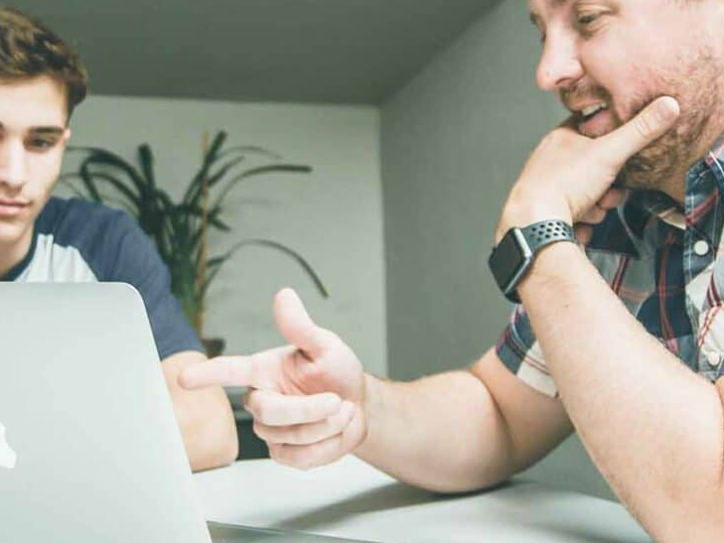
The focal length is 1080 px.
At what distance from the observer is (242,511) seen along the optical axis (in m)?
1.17

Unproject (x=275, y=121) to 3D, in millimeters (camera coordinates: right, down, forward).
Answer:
(-348, -602, 4301)

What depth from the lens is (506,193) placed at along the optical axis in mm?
3344

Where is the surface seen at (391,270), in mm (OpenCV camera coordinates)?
(116, -5, 4359)

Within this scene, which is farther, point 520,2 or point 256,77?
point 256,77

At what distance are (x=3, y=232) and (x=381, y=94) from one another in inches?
104

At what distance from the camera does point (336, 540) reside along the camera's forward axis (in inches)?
38.4

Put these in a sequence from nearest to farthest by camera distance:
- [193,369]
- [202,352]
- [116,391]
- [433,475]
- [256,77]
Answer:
[116,391] < [193,369] < [433,475] < [202,352] < [256,77]

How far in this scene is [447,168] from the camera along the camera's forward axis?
12.4ft

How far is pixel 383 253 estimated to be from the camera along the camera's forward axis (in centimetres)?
445

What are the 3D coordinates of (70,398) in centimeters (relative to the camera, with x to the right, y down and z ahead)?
(-20, 9, 74)

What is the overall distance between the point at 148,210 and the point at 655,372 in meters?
3.11

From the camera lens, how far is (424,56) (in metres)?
3.89

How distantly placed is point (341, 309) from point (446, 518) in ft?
10.7

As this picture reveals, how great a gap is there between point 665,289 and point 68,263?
1175mm

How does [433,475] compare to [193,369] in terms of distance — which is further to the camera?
[433,475]

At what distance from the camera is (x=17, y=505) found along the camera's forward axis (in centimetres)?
82

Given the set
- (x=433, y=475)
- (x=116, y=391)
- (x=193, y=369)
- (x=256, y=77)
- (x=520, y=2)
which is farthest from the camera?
(x=256, y=77)

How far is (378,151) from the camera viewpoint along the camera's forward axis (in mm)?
4470

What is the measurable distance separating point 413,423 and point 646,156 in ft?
1.35

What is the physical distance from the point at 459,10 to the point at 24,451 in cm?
294

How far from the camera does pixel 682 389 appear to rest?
0.92m

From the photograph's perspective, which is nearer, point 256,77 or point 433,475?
point 433,475
